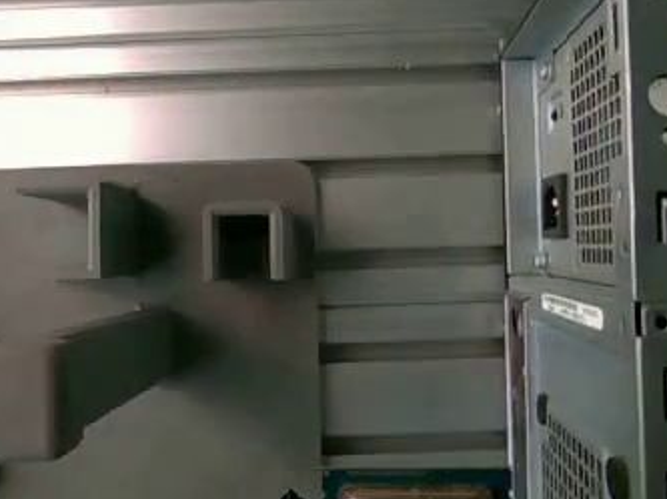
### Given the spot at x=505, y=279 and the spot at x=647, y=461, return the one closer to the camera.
The spot at x=647, y=461.

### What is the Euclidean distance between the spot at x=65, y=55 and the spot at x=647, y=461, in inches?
11.5 inches.

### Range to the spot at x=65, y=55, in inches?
13.8 inches.

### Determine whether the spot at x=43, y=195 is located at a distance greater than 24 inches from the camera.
No.

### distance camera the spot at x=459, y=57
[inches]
13.4 inches.

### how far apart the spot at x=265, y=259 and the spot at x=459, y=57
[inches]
4.8 inches.

